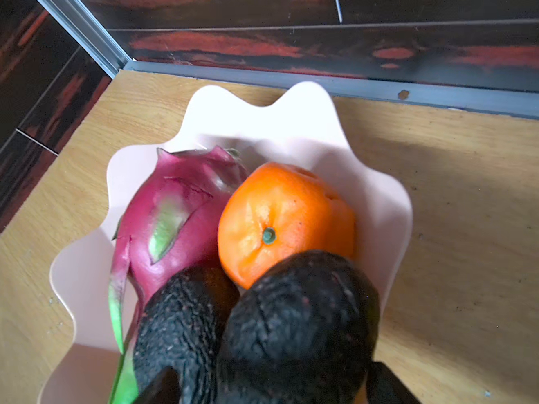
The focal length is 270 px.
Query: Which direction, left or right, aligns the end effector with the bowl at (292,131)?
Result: I'd say right.
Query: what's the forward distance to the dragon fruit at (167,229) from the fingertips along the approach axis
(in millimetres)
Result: Still 72 millimetres.
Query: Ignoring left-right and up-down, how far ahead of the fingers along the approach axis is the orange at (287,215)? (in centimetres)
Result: Around 4.9 centimetres to go.
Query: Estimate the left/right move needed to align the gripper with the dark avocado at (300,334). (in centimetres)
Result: It's 1.1 centimetres to the right.
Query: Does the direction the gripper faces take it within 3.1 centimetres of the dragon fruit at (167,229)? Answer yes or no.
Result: no
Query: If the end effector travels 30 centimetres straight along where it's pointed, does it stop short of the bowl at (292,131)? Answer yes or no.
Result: no
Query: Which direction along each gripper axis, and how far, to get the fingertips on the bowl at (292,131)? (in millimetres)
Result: The gripper should go 19 millimetres to the right, 55 millimetres up and 141 millimetres forward.
